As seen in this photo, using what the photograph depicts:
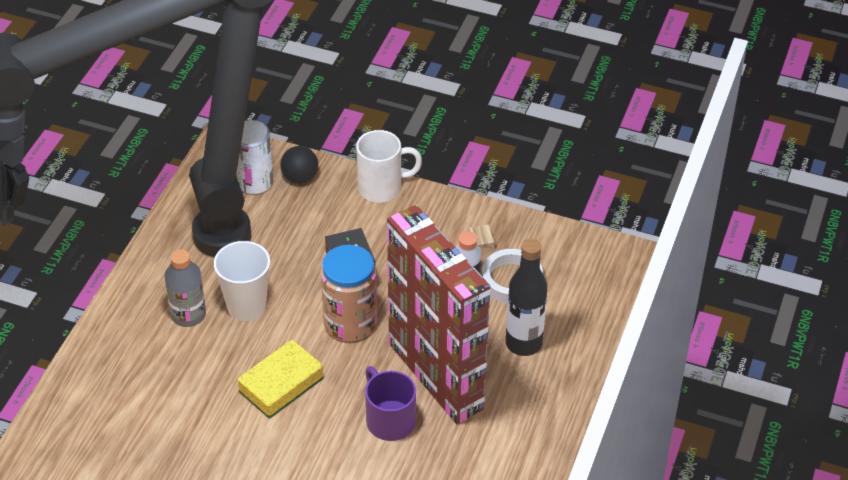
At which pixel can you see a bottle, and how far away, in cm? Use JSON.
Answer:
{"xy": [185, 290], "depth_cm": 272.5}

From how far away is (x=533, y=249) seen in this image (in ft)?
8.531

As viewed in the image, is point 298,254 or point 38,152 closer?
point 298,254

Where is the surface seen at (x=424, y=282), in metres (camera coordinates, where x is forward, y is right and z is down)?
(2.531, 0.001, 0.062)

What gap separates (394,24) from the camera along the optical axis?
449.4 centimetres

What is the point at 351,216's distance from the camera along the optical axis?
2.960m

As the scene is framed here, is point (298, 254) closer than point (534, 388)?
No

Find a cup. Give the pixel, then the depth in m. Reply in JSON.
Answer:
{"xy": [243, 278], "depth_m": 2.818}

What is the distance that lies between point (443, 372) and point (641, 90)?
1.880 meters

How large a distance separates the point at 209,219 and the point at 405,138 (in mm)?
1433

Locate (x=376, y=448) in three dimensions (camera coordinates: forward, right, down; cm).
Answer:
(263.3, -7.3, 31.9)

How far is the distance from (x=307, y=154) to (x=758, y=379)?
126.8cm

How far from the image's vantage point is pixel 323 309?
2.754 m

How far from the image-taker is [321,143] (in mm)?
4194

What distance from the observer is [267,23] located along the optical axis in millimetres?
4493

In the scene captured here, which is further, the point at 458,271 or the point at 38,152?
the point at 38,152

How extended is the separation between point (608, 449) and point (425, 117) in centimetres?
215.5

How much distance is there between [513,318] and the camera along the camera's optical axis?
2.700 metres

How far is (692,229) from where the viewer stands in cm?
251.8
